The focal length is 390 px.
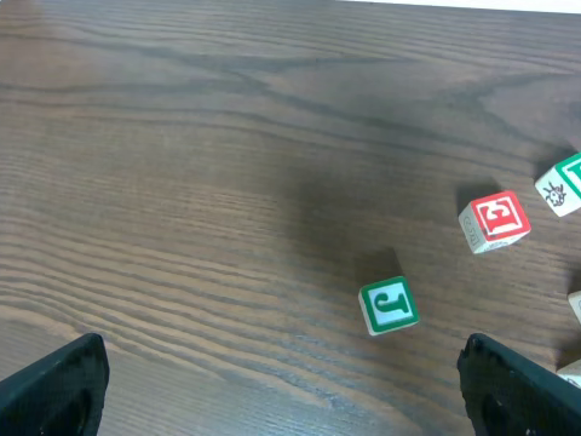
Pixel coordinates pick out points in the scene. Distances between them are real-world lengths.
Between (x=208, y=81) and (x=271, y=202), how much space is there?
0.139 metres

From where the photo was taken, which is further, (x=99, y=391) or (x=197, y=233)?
(x=197, y=233)

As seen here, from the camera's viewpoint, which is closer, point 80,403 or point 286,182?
point 80,403

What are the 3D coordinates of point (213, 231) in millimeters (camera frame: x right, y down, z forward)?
(-62, 11, 313)

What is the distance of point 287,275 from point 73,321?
0.172 m

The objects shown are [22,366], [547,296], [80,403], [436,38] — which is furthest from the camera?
[436,38]

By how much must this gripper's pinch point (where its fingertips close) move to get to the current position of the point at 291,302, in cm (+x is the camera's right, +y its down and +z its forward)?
(0.4, 2.7, 19.2)

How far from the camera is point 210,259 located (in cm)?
30.5

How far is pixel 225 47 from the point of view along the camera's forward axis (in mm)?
377

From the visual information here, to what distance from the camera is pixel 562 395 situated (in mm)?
65

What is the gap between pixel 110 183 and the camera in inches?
13.40

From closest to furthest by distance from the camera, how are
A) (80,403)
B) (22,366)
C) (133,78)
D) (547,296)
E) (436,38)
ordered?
1. (80,403)
2. (547,296)
3. (22,366)
4. (436,38)
5. (133,78)

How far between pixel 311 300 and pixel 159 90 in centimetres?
24.3

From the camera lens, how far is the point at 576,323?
0.856ft

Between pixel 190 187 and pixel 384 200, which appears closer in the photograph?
pixel 384 200

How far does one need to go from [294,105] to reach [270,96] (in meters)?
0.025

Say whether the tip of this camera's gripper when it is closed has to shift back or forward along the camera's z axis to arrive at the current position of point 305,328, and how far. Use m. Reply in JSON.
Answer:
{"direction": "forward", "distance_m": 0.185}

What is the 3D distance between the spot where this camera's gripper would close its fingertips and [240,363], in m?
0.197

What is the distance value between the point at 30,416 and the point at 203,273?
0.234 m

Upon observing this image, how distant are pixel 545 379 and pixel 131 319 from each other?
286mm

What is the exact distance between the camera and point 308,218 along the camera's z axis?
308mm

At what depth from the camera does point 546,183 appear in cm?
28.1

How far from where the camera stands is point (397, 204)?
0.303m

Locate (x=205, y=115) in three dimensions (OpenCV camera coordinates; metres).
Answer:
(-0.077, -0.092, 0.352)

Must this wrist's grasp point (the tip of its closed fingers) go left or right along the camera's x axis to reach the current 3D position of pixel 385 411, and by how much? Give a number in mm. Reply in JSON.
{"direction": "right", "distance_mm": 65}

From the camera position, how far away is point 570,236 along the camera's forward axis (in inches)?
11.03

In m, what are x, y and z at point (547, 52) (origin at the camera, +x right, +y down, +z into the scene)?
(0.215, -0.138, 0.332)
